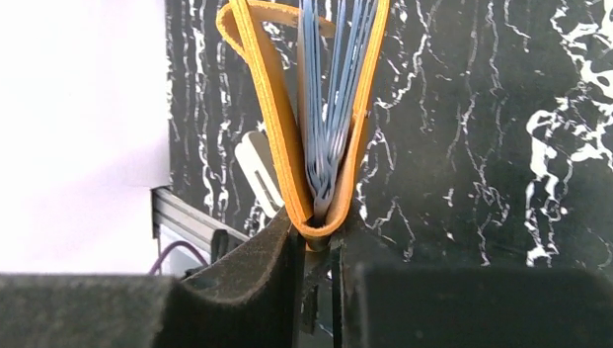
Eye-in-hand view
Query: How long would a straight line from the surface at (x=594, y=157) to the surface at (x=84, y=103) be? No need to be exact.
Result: About 666 millimetres
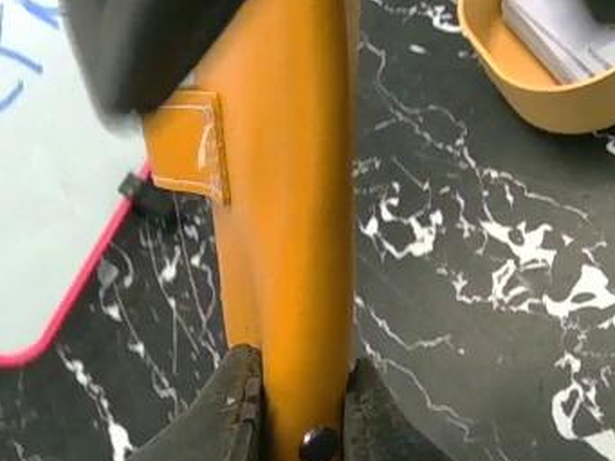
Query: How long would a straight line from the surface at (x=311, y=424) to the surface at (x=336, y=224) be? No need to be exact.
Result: About 30 millimetres
